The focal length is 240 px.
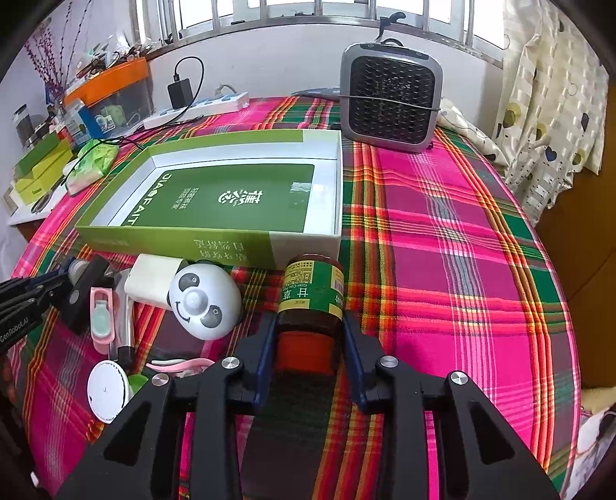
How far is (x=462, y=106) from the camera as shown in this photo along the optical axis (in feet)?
1.50

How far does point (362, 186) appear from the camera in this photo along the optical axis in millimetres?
202

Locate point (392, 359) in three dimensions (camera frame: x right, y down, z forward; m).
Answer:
(0.031, 0.036, 0.075)

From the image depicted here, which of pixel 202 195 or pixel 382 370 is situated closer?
pixel 382 370

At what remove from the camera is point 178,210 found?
7.46 inches

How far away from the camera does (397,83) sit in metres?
0.19

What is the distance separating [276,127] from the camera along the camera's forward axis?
282 mm

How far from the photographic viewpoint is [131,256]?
0.525 feet

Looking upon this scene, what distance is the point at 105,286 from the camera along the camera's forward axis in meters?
0.13

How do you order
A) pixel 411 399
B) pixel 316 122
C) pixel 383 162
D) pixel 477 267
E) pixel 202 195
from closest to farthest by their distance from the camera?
pixel 411 399
pixel 477 267
pixel 202 195
pixel 383 162
pixel 316 122

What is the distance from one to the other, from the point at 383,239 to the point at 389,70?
7.28 inches

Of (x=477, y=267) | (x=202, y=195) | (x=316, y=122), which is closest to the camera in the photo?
(x=477, y=267)

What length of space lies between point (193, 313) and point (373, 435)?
11.0 cm

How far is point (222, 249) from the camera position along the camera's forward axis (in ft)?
0.45

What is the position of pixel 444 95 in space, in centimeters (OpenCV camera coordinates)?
(37.7, -44.6, 45.1)

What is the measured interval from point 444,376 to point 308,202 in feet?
0.52

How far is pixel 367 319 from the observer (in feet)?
0.42

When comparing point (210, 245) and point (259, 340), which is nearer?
point (259, 340)

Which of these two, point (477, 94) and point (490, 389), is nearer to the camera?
point (490, 389)

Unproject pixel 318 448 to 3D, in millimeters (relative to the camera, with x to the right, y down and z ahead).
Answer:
(6, 90, 85)

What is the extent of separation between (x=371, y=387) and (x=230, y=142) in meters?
0.25

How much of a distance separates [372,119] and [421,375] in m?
0.25

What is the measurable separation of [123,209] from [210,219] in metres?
0.13
